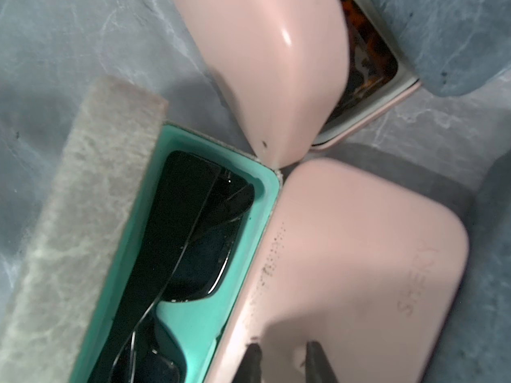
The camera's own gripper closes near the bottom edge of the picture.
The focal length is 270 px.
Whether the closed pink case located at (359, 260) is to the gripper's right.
Yes.
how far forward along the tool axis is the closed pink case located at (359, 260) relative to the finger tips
~12 mm.
